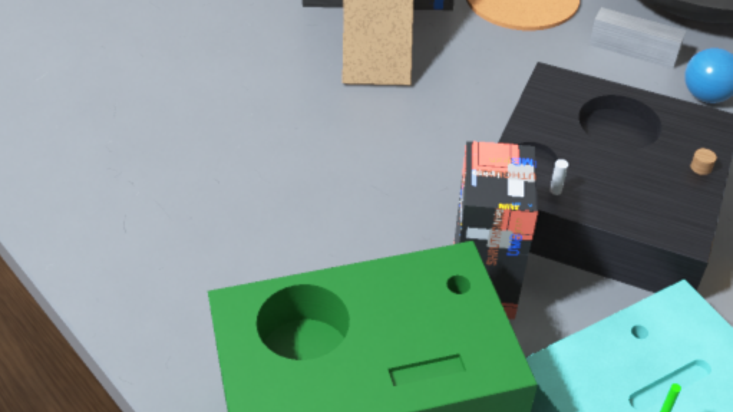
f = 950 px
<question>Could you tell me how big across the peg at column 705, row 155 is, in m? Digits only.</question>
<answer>0.013</answer>
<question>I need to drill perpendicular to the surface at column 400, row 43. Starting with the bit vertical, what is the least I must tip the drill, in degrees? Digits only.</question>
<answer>54</answer>
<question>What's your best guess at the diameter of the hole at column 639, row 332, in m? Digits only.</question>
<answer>0.009</answer>
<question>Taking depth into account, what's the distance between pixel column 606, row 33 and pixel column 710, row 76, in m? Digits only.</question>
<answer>0.094</answer>
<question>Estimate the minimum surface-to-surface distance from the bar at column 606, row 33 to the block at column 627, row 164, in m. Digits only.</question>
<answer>0.085</answer>
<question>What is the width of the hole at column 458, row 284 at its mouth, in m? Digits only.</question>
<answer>0.012</answer>
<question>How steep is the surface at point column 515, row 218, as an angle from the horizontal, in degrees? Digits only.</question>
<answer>90</answer>
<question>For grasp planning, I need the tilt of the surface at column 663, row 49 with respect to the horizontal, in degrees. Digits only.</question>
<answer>90</answer>
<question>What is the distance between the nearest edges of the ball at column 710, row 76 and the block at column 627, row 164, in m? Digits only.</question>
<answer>0.042</answer>
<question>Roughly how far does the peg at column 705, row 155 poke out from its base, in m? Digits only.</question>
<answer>0.010</answer>
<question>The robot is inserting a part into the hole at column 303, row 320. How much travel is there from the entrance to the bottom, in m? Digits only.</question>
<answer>0.029</answer>
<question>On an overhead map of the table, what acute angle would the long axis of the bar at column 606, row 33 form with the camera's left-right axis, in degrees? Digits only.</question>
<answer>26</answer>
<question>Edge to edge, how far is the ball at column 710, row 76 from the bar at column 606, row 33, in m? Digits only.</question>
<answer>0.017</answer>
